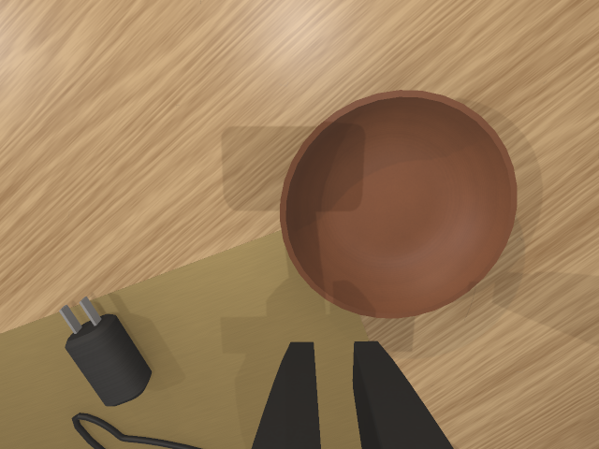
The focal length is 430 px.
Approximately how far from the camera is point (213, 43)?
0.21 meters

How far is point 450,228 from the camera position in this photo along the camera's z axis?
0.759ft

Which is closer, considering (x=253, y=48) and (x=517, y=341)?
(x=253, y=48)

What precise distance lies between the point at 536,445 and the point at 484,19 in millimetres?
266

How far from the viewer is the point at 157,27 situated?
0.21 metres

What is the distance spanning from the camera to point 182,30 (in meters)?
0.21

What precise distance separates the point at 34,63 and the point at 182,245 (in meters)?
0.12

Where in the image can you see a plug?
(106,355)

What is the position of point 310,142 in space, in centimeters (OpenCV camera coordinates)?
(0.5, -3.8, 19.8)

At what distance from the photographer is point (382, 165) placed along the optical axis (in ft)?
0.73

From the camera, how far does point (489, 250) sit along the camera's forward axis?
0.716 ft

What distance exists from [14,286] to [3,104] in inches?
4.02

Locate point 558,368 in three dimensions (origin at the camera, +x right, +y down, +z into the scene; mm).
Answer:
(160, 89, 266)

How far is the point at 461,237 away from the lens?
229 millimetres

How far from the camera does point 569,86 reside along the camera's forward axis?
215 mm

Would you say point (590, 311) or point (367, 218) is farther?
point (590, 311)

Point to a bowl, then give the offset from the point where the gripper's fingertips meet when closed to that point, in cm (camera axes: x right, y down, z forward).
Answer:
[398,204], offset (4.2, -5.4, 9.3)

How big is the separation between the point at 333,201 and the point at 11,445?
0.27 meters

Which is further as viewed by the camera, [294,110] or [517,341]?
[517,341]
